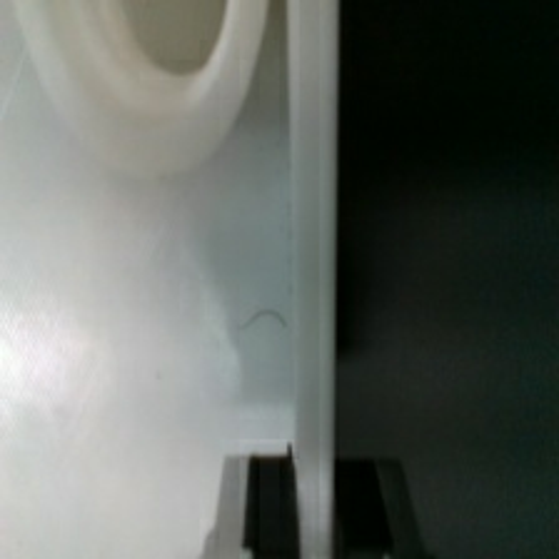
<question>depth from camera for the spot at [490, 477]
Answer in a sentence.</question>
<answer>By my estimate, the spot at [490, 477] is 13.0 cm from the camera.</answer>
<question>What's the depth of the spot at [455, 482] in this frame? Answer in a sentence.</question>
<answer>The scene depth at the spot at [455, 482] is 13.0 cm.</answer>
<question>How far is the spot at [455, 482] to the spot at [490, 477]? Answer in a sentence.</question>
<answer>The spot at [455, 482] and the spot at [490, 477] are 1.1 cm apart.</answer>
